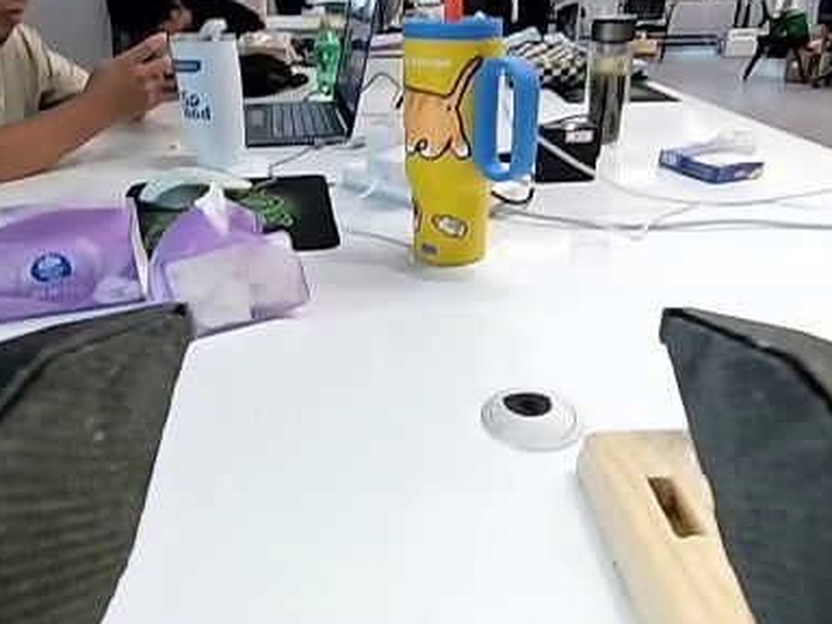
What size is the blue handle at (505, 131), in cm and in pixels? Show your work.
Real size ≈ 9.6 cm
Opposite edges: (505, 57), (505, 180)
Apparent size = 180 - 57 = 123 px
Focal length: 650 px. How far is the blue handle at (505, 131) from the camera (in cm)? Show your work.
Depth = focal length · real size / apparent size = 650 · 9.6 / 123 = 50.7 cm
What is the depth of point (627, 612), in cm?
26.1
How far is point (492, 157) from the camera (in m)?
0.537
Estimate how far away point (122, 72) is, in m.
0.880
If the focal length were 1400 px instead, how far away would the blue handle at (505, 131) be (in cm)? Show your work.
Depth = focal length · real size / apparent size = 1400 · 9.6 / 123 = 109.3 cm
